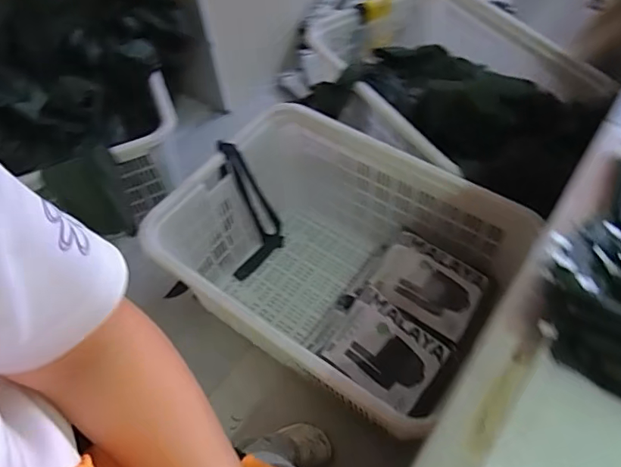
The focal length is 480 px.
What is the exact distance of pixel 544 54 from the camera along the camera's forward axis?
1725 mm

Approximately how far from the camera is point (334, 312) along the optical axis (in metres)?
1.36

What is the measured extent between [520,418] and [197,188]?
0.96m

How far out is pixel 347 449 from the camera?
1157 mm

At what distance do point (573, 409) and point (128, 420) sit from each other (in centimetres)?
40.1

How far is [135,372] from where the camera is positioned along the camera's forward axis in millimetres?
318

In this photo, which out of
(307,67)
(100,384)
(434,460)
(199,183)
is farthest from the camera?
(307,67)

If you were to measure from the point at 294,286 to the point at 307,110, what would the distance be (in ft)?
1.71

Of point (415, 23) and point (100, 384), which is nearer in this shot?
point (100, 384)

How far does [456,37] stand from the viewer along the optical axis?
1.78 meters

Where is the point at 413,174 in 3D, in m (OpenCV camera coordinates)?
(0.262, -0.148, 1.224)

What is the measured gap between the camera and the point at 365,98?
4.515ft

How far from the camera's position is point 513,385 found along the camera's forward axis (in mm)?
474

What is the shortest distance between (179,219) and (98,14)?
0.75 m

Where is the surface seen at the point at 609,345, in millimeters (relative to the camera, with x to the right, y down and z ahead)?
(280, 105, 453)

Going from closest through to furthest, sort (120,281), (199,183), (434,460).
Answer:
(120,281) → (434,460) → (199,183)

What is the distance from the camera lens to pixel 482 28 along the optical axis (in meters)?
1.75

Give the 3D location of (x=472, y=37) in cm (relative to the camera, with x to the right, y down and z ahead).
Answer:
(59.3, -71.4, 176.5)

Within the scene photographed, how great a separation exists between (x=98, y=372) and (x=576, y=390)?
0.43 metres

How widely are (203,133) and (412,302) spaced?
1126mm

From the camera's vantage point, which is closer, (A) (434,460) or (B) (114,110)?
(A) (434,460)

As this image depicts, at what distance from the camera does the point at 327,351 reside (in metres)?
1.12

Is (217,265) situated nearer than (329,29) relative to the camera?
Yes
